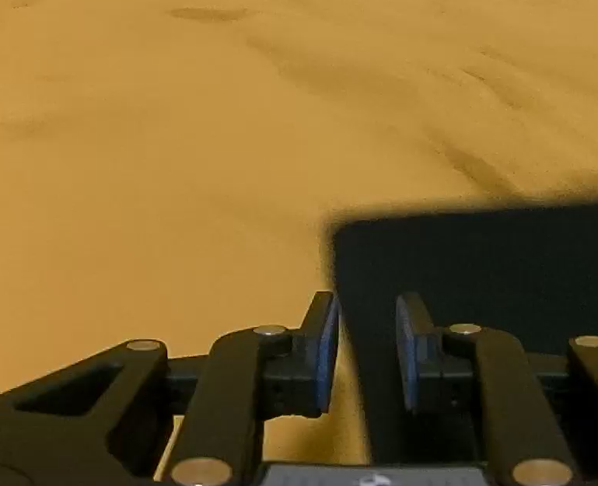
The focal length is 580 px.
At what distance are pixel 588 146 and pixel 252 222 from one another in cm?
16.8

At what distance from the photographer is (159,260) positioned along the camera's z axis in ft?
0.72

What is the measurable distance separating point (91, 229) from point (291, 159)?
91mm

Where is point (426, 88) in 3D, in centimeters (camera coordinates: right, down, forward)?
(6.4, -7.8, 27.9)

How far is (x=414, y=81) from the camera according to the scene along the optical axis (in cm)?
28.0

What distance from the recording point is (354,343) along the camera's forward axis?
0.18 metres

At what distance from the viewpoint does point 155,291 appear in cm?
21.2

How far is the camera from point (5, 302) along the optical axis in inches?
8.09

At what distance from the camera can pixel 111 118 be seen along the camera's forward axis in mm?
260

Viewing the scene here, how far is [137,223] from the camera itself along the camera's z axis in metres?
0.23

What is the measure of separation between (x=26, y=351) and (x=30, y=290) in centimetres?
2.5

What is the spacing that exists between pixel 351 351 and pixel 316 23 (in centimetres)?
19.7

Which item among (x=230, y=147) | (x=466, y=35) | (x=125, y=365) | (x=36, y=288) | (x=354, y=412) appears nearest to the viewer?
(x=125, y=365)

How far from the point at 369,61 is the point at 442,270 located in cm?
13.8

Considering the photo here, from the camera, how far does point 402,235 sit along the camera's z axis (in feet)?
0.71

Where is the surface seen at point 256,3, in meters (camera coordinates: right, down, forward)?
(-0.027, -0.137, 0.314)

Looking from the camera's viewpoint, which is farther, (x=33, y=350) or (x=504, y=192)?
(x=504, y=192)

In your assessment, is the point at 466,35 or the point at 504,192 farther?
the point at 466,35

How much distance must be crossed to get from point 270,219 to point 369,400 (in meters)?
0.09

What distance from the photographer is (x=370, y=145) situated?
255mm

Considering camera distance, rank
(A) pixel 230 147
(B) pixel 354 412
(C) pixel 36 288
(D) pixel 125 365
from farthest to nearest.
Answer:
(A) pixel 230 147 > (C) pixel 36 288 > (B) pixel 354 412 > (D) pixel 125 365

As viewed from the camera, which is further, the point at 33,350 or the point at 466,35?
the point at 466,35

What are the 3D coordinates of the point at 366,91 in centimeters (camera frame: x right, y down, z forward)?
(3.3, -7.4, 27.5)
